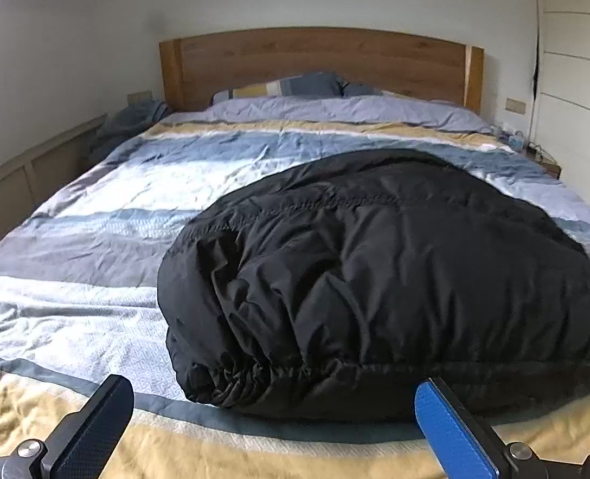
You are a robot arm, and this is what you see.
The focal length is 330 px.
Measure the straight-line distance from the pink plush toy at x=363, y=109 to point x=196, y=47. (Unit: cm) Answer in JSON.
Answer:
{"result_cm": null}
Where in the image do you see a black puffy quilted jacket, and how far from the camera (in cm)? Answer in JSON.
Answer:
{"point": [386, 282], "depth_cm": 23.7}
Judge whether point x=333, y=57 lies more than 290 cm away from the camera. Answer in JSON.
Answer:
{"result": false}
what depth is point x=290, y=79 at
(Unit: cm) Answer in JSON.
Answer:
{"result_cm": 165.7}
